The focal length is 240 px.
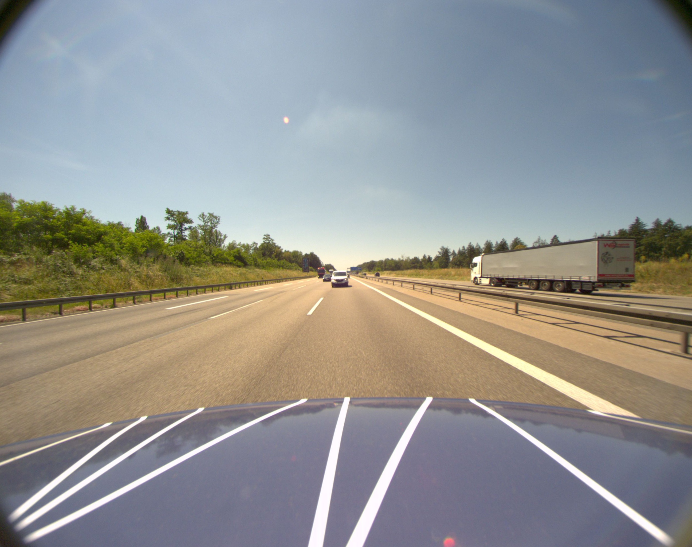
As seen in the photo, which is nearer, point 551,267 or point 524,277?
point 551,267

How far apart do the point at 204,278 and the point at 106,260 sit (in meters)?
9.64

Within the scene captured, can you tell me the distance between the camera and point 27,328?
29.0ft

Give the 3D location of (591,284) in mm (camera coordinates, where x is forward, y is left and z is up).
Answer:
(16827, -16901, -533)

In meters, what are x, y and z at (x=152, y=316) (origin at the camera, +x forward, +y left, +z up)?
(11.00, 8.84, -1.80)

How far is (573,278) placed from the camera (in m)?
18.0

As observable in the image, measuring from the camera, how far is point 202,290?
24587 mm

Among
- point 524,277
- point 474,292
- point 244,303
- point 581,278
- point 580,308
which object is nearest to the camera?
point 580,308

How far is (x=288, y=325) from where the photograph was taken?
311 inches

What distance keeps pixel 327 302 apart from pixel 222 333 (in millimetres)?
6717

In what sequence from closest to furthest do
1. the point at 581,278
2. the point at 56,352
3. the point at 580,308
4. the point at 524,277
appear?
the point at 580,308 → the point at 56,352 → the point at 581,278 → the point at 524,277

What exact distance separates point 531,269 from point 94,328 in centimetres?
2905

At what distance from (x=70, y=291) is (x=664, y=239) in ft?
115

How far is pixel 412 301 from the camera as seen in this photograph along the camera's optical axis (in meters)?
12.1

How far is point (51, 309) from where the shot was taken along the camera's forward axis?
471 inches

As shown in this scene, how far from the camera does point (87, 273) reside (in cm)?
1649

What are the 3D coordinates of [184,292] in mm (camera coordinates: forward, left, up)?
(22134, 14795, -1456)

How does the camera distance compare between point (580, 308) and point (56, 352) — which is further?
point (56, 352)

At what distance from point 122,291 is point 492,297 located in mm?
22491

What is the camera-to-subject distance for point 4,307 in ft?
31.2

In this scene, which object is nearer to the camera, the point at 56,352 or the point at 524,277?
the point at 56,352

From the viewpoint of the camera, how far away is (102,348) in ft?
19.9

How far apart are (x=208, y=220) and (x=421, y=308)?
82.4 meters
